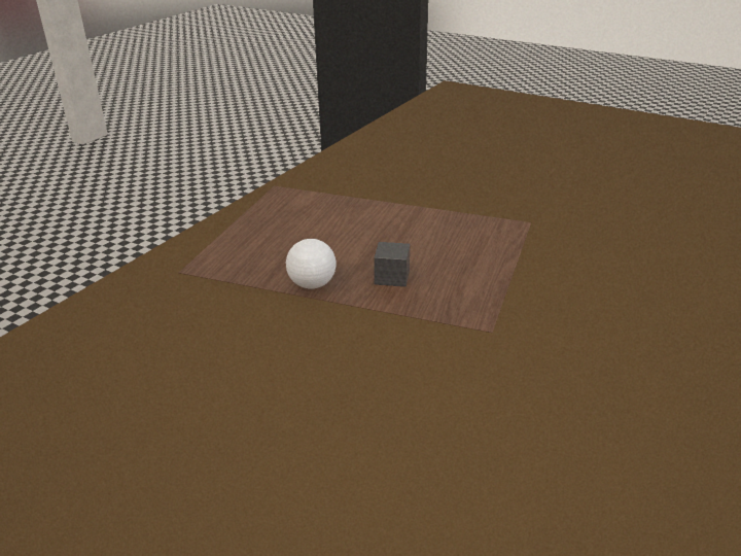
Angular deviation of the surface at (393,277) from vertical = 0°
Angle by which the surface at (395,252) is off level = 0°
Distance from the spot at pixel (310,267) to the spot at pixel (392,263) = 94 mm
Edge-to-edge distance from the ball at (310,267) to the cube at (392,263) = 43 mm
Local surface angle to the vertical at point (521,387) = 90°
